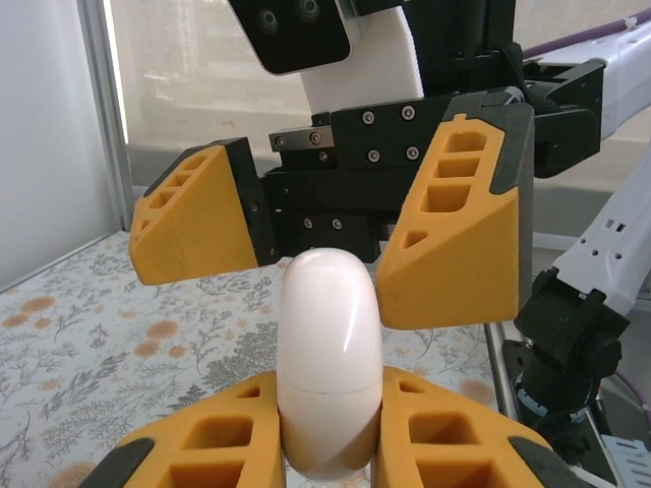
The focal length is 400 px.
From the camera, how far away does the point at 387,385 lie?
81 millimetres

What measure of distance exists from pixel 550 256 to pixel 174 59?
80.0 cm

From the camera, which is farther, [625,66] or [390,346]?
[390,346]

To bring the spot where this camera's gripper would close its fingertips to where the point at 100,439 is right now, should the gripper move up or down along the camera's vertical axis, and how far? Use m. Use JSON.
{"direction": "down", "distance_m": 0.152}

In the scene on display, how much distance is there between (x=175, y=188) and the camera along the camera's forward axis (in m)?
0.156

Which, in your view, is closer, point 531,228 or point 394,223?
point 531,228

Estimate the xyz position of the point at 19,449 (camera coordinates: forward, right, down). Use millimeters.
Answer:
(367, -278, 190)

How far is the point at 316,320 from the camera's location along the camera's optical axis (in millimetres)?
71

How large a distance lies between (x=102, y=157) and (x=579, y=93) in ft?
2.788

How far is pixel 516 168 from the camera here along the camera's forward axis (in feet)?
0.309

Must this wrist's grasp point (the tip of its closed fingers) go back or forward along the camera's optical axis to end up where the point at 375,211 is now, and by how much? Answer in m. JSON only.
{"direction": "forward", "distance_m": 0.081}

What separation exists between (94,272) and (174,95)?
0.379m

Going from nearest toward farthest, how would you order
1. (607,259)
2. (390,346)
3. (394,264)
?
(394,264) → (607,259) → (390,346)

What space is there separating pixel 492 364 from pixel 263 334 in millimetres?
295

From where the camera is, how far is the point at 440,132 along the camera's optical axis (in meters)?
0.116

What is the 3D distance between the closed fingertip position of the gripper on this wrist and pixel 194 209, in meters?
0.094

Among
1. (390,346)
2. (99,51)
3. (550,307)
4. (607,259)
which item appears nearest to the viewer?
(607,259)

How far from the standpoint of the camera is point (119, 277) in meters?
0.658

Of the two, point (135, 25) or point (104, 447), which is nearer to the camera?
point (104, 447)

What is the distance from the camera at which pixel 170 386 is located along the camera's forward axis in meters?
0.445

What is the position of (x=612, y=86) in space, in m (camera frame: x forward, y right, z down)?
(0.246, 0.181, -0.098)

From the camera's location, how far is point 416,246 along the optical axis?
0.089 m

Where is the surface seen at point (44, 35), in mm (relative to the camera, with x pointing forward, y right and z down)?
(659, -460, -348)

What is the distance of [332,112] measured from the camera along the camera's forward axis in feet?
0.565

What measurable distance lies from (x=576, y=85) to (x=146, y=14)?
76.8cm

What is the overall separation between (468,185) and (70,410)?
0.467m

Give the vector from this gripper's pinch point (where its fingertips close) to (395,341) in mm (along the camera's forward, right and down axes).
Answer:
(442, 97, 95)
